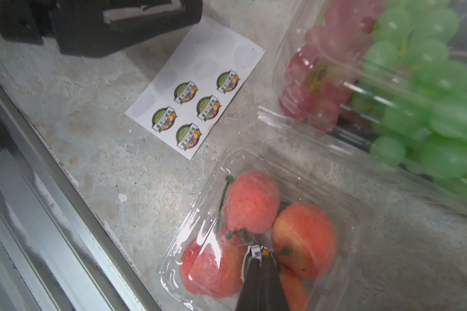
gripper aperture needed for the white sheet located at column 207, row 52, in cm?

My estimate is 7.4cm.

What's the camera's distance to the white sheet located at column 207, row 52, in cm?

Roughly 18.3cm.

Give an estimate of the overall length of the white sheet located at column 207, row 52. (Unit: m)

I'd guess 0.121m.

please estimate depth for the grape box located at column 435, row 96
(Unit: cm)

The camera is 8.6cm from the grape box located at column 435, row 96.

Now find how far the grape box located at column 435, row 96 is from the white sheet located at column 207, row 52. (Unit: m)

That's roughly 0.177m.

